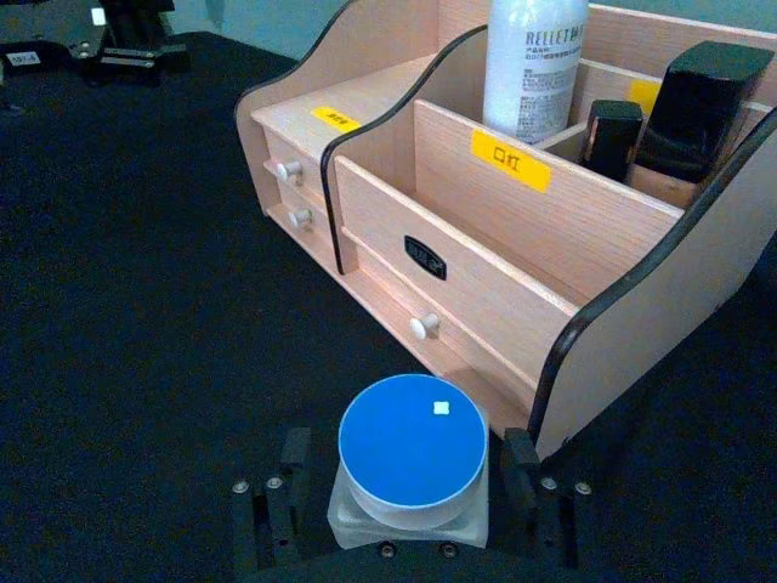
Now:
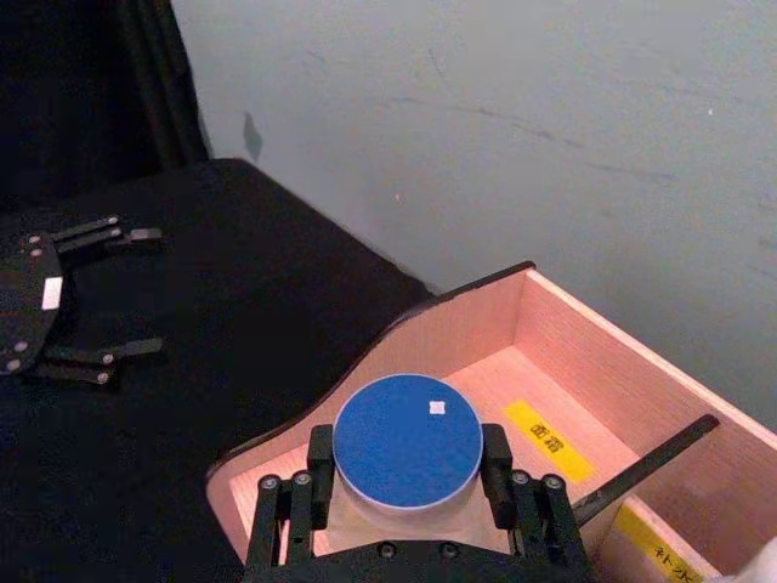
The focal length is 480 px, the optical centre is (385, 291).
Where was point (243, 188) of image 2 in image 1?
[211, 48]
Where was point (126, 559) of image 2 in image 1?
[176, 224]
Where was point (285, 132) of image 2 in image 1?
out of view
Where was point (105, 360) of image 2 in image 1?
[148, 55]
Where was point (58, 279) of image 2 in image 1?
[101, 9]
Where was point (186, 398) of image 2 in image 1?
[197, 156]
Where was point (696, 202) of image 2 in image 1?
out of view
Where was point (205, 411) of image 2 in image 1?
[214, 160]
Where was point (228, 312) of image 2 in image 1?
[218, 114]
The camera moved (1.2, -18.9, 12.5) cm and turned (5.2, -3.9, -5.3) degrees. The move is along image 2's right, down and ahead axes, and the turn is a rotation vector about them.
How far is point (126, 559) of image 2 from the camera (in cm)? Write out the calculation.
Match in image 1: (176, 224)
Lens distortion: small
Without the rotation = (176, 224) rotated by (-5.2, 3.9, 5.3) degrees = (220, 252)
Shift in y = 252 − 559 = -307 px
Pixels from centre = 252 − 291 = -39 px
Depth = (focal length × move down − pixels from centre × move ahead) / shift = (480 × (-18.9) − (-39) × 12.5) / (-307) = (-9072 − (-487.5)) / (-307) = -8584.5 / (-307) = 28.0 cm
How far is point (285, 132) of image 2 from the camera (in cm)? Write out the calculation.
Match in image 1: out of view, so can't triangulate
Estimated depth ≈ 59.6 cm
